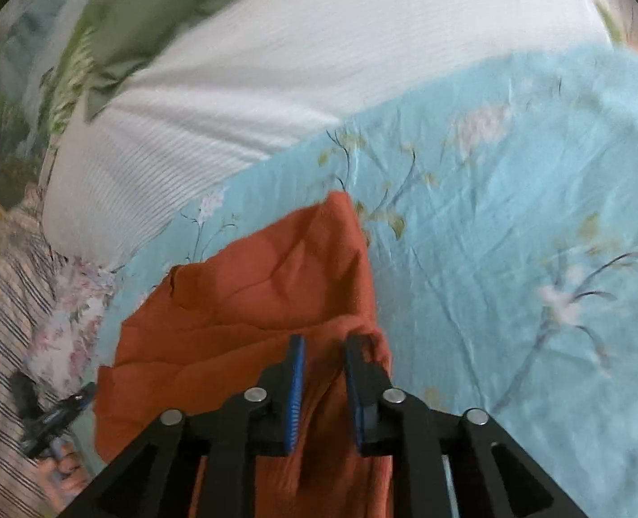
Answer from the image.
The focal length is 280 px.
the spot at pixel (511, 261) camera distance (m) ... 0.13
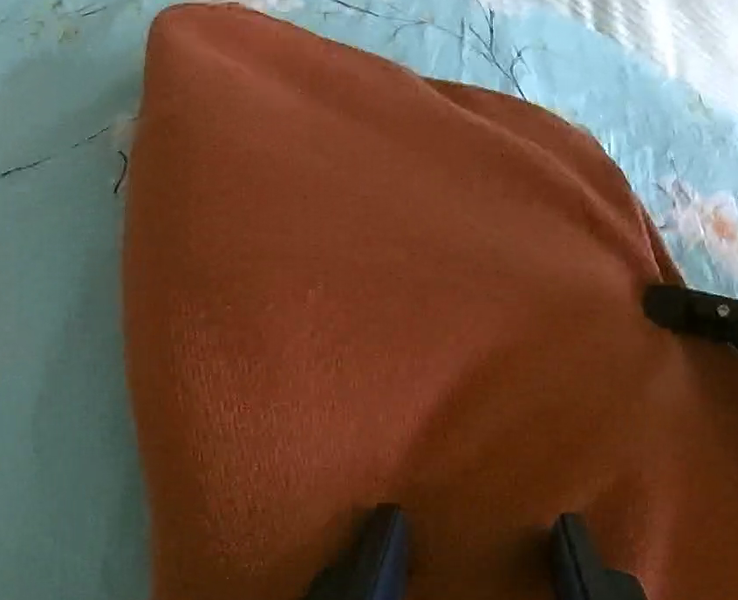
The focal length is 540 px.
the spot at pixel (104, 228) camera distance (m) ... 0.18
